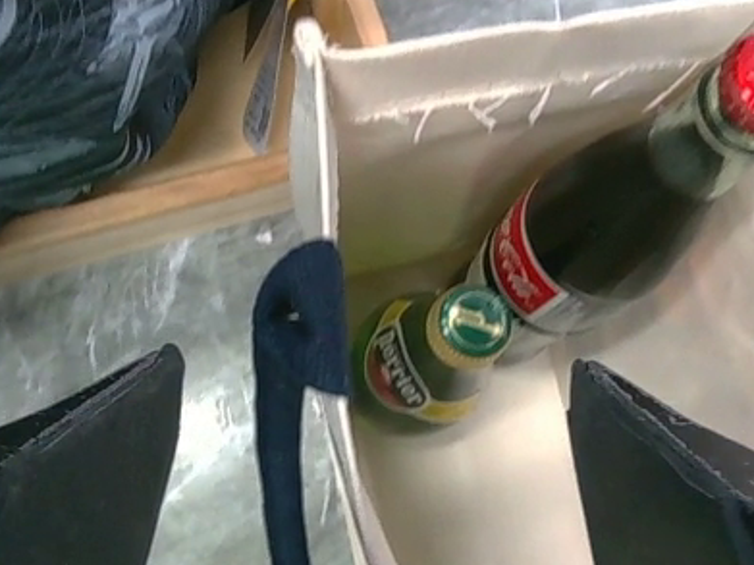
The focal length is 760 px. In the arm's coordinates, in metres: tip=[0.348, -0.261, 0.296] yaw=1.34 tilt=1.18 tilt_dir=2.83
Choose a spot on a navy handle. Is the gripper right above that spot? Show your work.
Navy handle: pixel (297, 313)
Going straight down, the gripper lands at: (362, 389)
Gap right in the image ≈ -0.015 m
Gap up in the image ≈ 0.017 m
Image right, in the arm's axes = (cos(yaw), sin(yaw)) = (cos(1.34), sin(1.34)) = (0.229, 0.973)
Image up, in the arm's axes = (-sin(yaw), cos(yaw)) = (-0.973, 0.229)
Move = gap right · image right + gap up · image up = -0.015 · (0.229, 0.973) + 0.017 · (-0.973, 0.229) = (-0.020, -0.011) m
Target = tip + move = (0.348, -0.261) + (-0.020, -0.011) = (0.328, -0.272) m
Length of the move = √((-0.020)² + (-0.011)²) = 0.023 m
Lined up (within 0.02 m)? 0.023 ≥ 0.02, so no
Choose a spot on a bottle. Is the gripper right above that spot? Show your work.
Bottle: pixel (602, 226)
Going straight down, the gripper lands at: (362, 389)
Gap right in the image ≈ 0.083 m
Gap up in the image ≈ 0.064 m
Image right, in the arm's axes = (cos(yaw), sin(yaw)) = (cos(1.34), sin(1.34)) = (0.229, 0.973)
Image up, in the arm's axes = (-sin(yaw), cos(yaw)) = (-0.973, 0.229)
Move = gap right · image right + gap up · image up = 0.083 · (0.229, 0.973) + 0.064 · (-0.973, 0.229) = (-0.043, 0.095) m
Target = tip + move = (0.348, -0.261) + (-0.043, 0.095) = (0.305, -0.166) m
Length of the move = √((-0.043)² + 0.095²) = 0.104 m
Lined up (within 0.02 m)? 0.104 ≥ 0.02, so no
